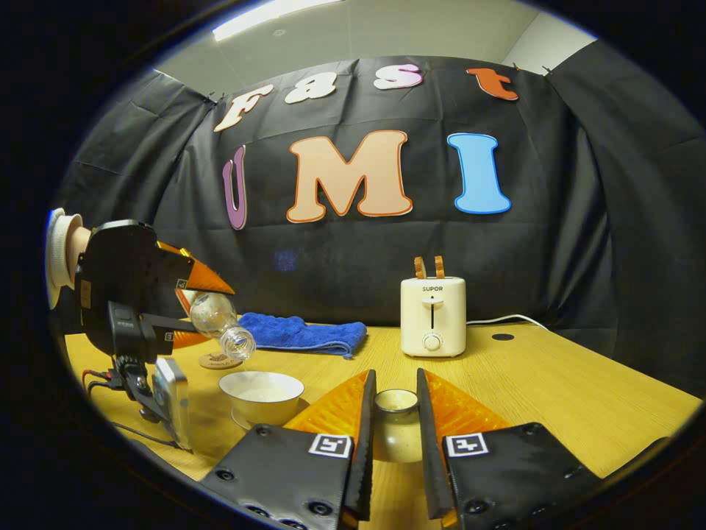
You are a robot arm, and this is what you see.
The point at (571, 328) is at a depth of 446 mm.
Out of the point at (557, 300) and the wooden worktop at (554, 390), closest to the camera is the wooden worktop at (554, 390).
The photo places the point at (279, 401) at a depth of 172 mm.
The depth of the point at (596, 317) is 380 mm.
The segment joining the wooden worktop at (554, 390) and the point at (571, 328) has a length of 450 mm.
